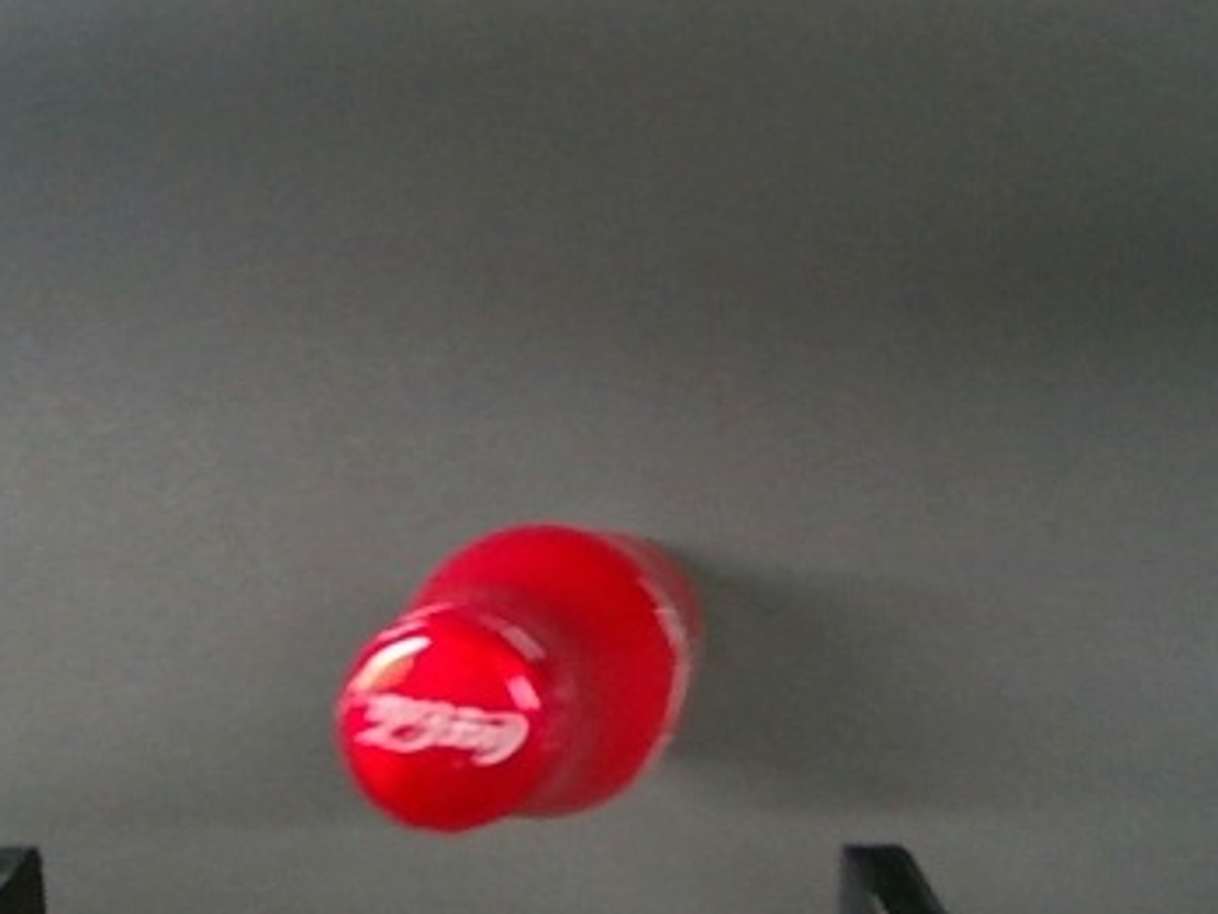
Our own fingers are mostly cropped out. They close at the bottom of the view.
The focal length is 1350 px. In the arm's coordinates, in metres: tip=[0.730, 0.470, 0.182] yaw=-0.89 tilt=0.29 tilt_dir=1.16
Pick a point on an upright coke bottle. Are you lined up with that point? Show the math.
Upright coke bottle: pixel (516, 677)
Spot straight below the gripper: (458, 842)
Error right in the picture ≈ 0.008 m
Error up in the picture ≈ 0.021 m
Picture right, in the arm's axes = (cos(yaw), sin(yaw)) = (cos(-0.89), sin(-0.89)) = (0.629, -0.777)
Picture up, in the arm's axes = (-sin(yaw), cos(yaw)) = (0.777, 0.629)
Move = error right × picture right + error up × picture up = 0.008 × (0.629, -0.777) + 0.021 × (0.777, 0.629) = (0.021, 0.007) m
Target = tip + move = (0.730, 0.470) + (0.021, 0.007) = (0.751, 0.477) m
Distance to move = √(0.021² + 0.007²) = 0.022 m
Lined up (within 0.02 m)? 0.022 ≥ 0.02, so no
